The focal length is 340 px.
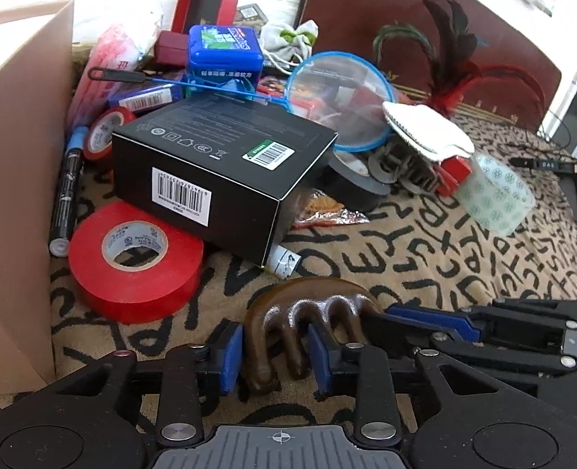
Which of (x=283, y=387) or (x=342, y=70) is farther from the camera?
(x=342, y=70)

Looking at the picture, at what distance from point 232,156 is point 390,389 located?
4.83 inches

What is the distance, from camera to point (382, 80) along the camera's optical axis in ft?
0.899

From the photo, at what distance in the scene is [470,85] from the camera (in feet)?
1.301

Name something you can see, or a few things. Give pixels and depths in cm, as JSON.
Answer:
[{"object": "small white bottle", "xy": [282, 261], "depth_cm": 18.2}, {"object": "red tape roll", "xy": [135, 268], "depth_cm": 15.2}, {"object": "black box", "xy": [219, 166], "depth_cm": 14.8}]

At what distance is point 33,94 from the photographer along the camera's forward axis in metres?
0.124

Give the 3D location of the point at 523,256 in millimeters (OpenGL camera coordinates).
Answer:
(245, -19, -291)

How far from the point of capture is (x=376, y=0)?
0.400 m

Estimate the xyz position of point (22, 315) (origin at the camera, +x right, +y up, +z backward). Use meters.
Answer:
(-0.097, -0.028, -0.093)

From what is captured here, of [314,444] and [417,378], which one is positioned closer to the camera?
[314,444]

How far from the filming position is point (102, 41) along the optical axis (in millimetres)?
181

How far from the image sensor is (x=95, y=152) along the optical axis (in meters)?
0.205

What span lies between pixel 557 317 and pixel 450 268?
112mm

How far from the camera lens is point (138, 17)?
8.05 inches

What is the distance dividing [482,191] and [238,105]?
0.809 ft

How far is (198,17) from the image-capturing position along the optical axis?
31.0cm

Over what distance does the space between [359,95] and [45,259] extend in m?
0.266

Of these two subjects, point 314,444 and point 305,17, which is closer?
point 314,444
